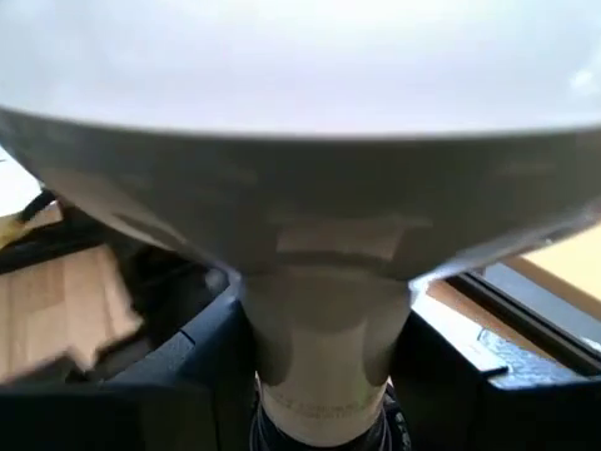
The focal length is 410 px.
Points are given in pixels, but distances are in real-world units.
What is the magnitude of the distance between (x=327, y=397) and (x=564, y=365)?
390mm

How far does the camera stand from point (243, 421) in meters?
0.082

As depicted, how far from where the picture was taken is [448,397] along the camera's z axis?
69 millimetres

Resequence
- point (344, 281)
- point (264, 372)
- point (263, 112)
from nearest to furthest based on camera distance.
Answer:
point (263, 112) → point (344, 281) → point (264, 372)

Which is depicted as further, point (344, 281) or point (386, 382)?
point (386, 382)

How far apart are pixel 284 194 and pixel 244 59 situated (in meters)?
0.015

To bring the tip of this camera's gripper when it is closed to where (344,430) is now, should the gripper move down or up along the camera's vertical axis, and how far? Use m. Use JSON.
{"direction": "down", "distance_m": 0.026}

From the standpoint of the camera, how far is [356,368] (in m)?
0.079

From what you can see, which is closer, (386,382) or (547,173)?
(547,173)

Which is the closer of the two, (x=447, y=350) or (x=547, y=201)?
(x=547, y=201)

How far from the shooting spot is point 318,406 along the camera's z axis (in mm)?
85

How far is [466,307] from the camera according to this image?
44.3 centimetres

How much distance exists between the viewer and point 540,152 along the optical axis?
0.043 metres

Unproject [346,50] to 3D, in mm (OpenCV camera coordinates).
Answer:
(5, -19, 44)

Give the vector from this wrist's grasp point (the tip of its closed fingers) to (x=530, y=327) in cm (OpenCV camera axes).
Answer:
(21.8, 8.1, 29.5)

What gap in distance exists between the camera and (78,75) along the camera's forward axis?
4.7 cm

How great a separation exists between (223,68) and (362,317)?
1.81 inches

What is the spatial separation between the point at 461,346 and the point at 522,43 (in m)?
0.047

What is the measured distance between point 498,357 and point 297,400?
41 mm

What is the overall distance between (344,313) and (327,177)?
1.23 inches

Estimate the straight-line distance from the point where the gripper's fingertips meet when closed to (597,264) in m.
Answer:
0.514

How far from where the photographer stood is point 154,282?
18.6cm

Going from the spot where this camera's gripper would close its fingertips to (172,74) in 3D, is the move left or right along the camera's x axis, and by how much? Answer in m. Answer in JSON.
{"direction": "left", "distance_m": 0.020}

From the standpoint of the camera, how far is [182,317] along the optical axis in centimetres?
19.3

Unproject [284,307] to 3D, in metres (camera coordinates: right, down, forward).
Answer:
(-0.003, 0.014, 0.070)

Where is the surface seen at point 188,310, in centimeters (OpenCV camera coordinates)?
(-5.4, 4.1, 19.5)

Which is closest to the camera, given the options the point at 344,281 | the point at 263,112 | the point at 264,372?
the point at 263,112
